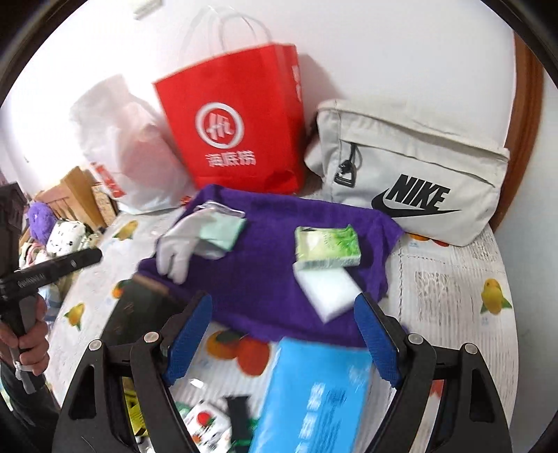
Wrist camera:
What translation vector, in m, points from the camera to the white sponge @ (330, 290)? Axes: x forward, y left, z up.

0.231, -0.052, -0.059

